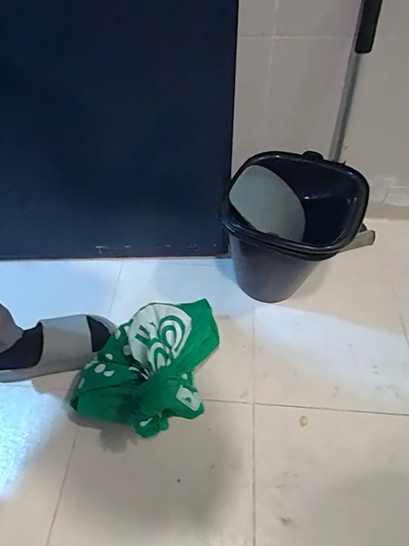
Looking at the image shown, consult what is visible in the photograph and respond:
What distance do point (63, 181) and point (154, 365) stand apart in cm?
48.5

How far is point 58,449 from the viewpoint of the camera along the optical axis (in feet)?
1.91

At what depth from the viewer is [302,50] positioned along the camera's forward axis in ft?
1.91

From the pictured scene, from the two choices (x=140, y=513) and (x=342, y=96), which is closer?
(x=140, y=513)

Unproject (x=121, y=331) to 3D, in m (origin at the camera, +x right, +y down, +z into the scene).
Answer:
(-0.144, 0.102, 0.606)

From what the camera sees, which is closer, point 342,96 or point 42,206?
point 342,96

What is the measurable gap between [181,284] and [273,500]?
43.3 centimetres

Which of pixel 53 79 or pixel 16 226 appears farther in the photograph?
pixel 16 226

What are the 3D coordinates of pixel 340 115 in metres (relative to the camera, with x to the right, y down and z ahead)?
(0.273, -0.314, 0.702)

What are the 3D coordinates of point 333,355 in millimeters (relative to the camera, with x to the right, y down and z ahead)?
(243, 155, 659)

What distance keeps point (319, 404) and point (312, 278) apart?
27.7cm

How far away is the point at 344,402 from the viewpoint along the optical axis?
613 mm

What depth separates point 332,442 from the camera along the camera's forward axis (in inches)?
22.65

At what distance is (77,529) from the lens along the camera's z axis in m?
0.52

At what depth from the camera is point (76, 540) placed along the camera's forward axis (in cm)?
51.5

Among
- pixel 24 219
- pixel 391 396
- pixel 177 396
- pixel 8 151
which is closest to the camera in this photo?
pixel 177 396

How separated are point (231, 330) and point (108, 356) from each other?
0.782 feet

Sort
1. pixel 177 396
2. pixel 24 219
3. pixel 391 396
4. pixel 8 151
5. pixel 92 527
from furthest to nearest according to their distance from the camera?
1. pixel 24 219
2. pixel 8 151
3. pixel 391 396
4. pixel 92 527
5. pixel 177 396

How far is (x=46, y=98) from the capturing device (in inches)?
26.18

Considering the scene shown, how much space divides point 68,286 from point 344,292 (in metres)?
0.62

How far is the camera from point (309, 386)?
62.6cm

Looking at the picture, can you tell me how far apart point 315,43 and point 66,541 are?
2.800ft

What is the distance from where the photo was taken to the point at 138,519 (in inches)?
20.77
